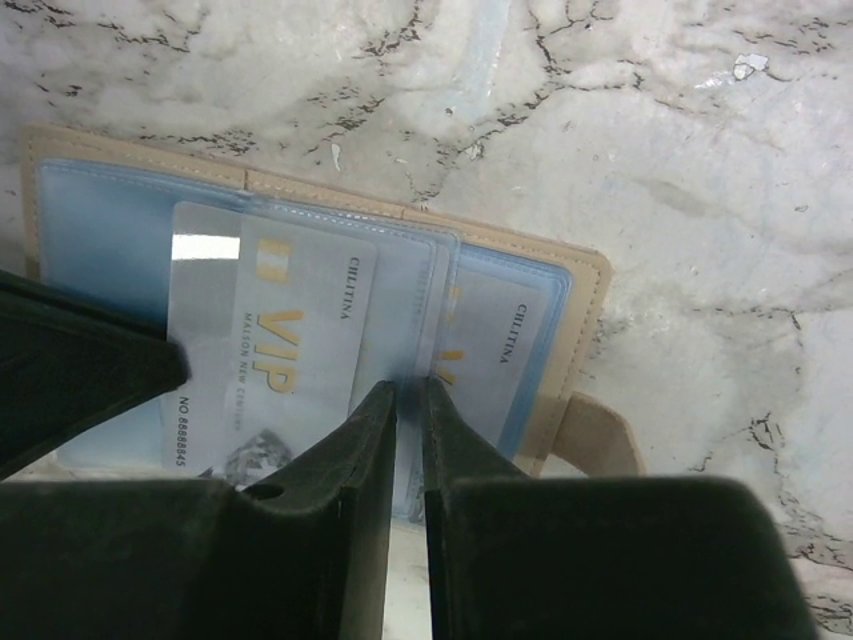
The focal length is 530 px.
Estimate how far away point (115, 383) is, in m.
0.138
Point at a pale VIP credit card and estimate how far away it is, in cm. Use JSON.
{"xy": [268, 294], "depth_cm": 14.3}
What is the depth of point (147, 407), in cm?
15.6
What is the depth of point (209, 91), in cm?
13.4
